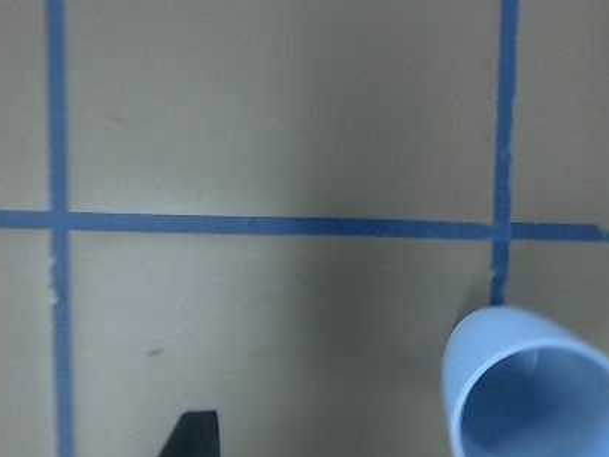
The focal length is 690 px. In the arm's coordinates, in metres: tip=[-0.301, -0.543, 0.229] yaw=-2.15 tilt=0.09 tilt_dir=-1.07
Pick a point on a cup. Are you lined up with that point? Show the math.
Cup: pixel (544, 412)
Where the gripper would land: (380, 271)
Gap right in the picture ≈ 0.082 m
Gap up in the picture ≈ -0.072 m
Picture right, in the arm's axes = (cos(yaw), sin(yaw)) = (cos(-2.15), sin(-2.15)) = (-0.547, -0.837)
Picture up, in the arm's axes = (-sin(yaw), cos(yaw)) = (0.837, -0.547)
Move = gap right × picture right + gap up × picture up = 0.082 × (-0.547, -0.837) + (-0.072) × (0.837, -0.547) = (-0.105, -0.029) m
Target = tip + move = (-0.301, -0.543) + (-0.105, -0.029) = (-0.406, -0.572) m
Length of the move = √((-0.105)² + (-0.029)²) = 0.109 m
Lined up (within 0.02 m)? 0.109 ≥ 0.02, so no
